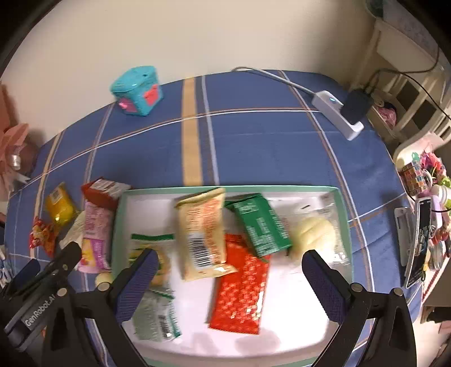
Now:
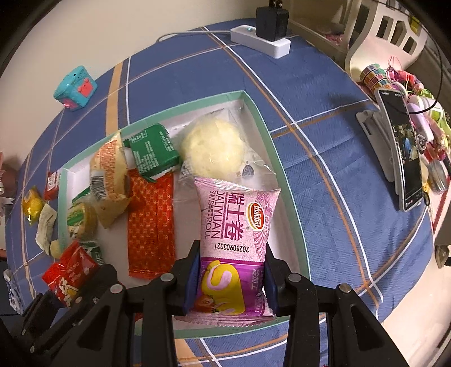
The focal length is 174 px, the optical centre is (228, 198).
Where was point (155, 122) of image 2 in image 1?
[257, 191]
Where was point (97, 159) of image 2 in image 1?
[198, 218]
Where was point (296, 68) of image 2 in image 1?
[363, 156]
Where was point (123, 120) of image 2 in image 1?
[207, 164]
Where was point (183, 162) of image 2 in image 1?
[293, 250]
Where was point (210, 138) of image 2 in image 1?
[321, 238]
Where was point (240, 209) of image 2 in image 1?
hidden
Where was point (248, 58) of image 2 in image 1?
[329, 134]
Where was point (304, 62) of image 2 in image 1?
[368, 150]
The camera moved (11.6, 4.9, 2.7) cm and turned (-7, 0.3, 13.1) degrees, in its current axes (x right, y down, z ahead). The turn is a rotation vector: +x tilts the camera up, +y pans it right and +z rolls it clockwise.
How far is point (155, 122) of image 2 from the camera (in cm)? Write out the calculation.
Match in image 1: (257, 191)
Lens distortion: too large to triangulate
Estimated depth ≈ 17.8 cm
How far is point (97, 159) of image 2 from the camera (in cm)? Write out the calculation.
Match in image 1: (198, 218)
Lens distortion: too large to triangulate
Estimated depth ≈ 14.7 cm
